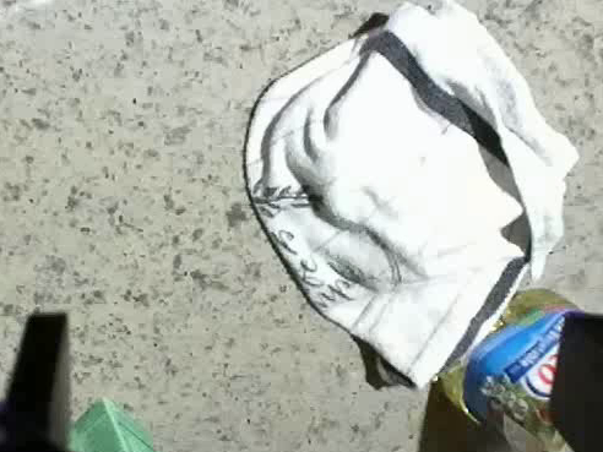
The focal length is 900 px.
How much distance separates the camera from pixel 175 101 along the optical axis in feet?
1.65

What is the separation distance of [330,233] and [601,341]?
0.40 metres

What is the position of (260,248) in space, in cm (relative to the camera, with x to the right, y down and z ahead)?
(-2.6, 1.4, 55.5)

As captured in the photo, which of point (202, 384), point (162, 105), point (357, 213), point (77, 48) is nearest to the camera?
point (77, 48)

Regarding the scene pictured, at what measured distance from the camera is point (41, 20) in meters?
0.46

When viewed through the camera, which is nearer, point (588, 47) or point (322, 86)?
point (322, 86)

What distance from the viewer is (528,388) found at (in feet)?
1.86

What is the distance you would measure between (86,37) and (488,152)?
0.23 meters

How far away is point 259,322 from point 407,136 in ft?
0.49

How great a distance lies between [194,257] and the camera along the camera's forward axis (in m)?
0.54

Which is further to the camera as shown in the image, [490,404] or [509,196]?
[490,404]

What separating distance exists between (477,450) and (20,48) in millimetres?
437

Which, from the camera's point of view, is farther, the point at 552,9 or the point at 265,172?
the point at 552,9

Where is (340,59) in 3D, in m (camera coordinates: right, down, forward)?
(0.020, -0.093, 0.514)

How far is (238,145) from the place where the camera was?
0.53 m

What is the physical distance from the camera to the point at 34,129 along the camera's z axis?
18.61 inches

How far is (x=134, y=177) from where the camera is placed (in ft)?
1.66

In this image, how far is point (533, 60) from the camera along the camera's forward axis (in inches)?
23.29

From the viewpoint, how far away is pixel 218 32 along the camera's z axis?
1.641ft

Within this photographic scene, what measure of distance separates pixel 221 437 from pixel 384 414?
0.12 meters

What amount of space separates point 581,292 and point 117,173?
13.76 inches

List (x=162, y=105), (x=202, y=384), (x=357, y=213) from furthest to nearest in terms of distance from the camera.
(x=202, y=384)
(x=357, y=213)
(x=162, y=105)

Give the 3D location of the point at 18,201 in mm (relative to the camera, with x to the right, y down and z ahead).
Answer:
(-156, -14, 481)
